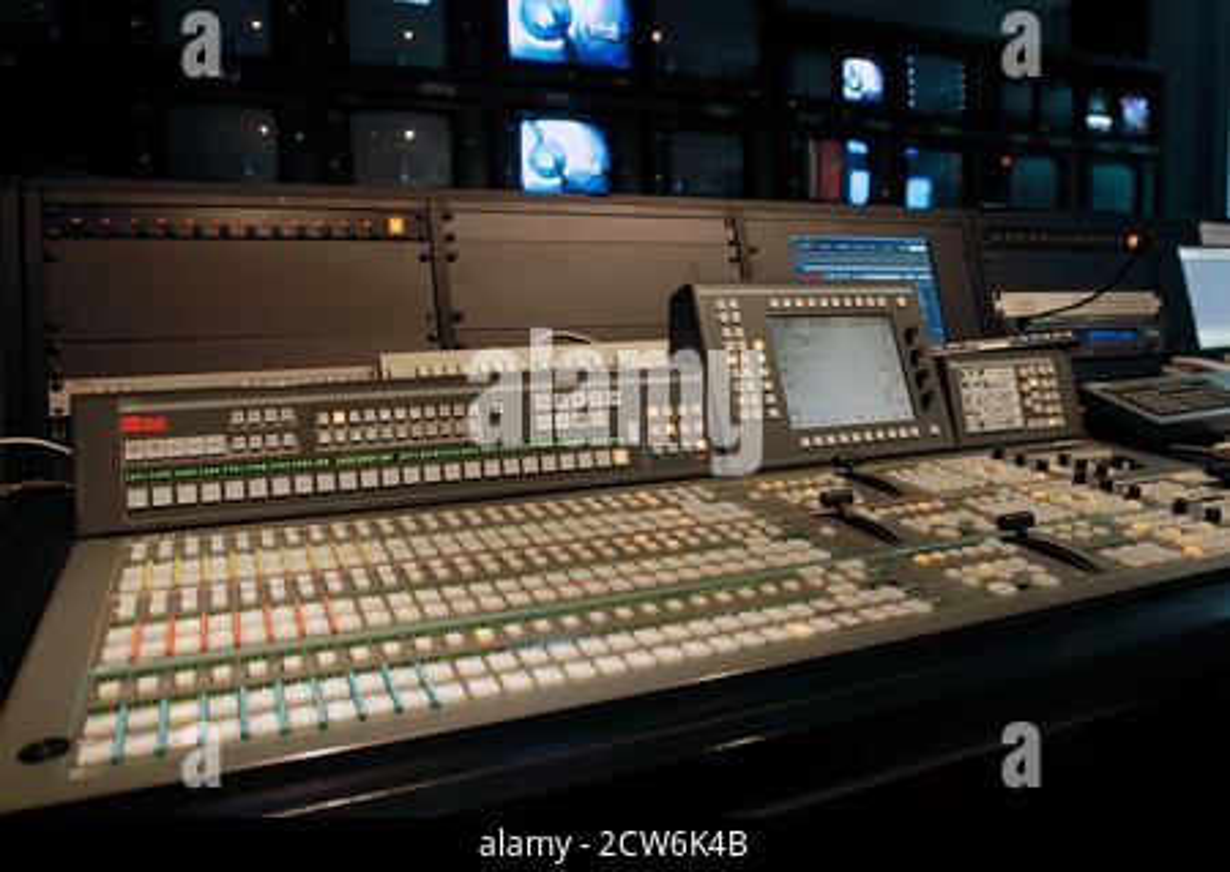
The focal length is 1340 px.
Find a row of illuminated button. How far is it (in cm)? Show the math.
Position in the image: (455, 682)
Edges: (86, 739), (930, 608)
Size in the image = √((930 - 86)² + (739 - 608)²) = 854 px
Real size ≈ 68.5 cm
Depth = focal length · real size / size in the image = 1340 · 68.5 / 854 = 107.5 cm
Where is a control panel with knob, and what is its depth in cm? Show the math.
Position in the image: (815, 370)
Edges: (671, 329), (947, 405)
Size in the image = √((947 - 671)² + (405 - 329)²) = 286 px
Real size ≈ 35.8 cm
Depth = focal length · real size / size in the image = 1340 · 35.8 / 286 = 167.7 cm
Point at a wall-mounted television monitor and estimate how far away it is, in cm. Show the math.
Position in the image: (222, 143)
Edges: (165, 135), (277, 148)
Size in the image = √((277 - 165)² + (148 - 135)²) = 113 px
Real size ≈ 21.2 cm
Depth = focal length · real size / size in the image = 1340 · 21.2 / 113 = 251.4 cm
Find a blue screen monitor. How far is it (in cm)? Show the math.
Position in the image: (873, 266)
Edges: (791, 239), (938, 291)
Size in the image = √((938 - 791)² + (291 - 239)²) = 156 px
Real size ≈ 23.6 cm
Depth = focal length · real size / size in the image = 1340 · 23.6 / 156 = 202.7 cm
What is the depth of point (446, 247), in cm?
177.6
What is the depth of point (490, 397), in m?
1.499
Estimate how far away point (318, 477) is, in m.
1.424
